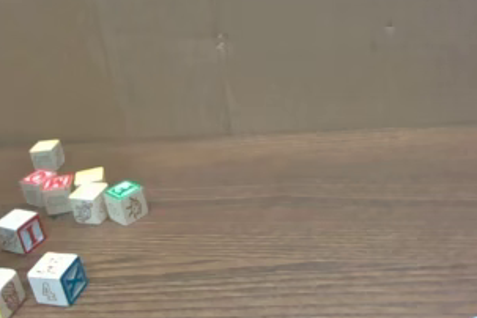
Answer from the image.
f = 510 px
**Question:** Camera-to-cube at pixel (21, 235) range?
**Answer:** Approximately 470 millimeters.

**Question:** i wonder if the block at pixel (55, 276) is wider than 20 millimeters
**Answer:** yes

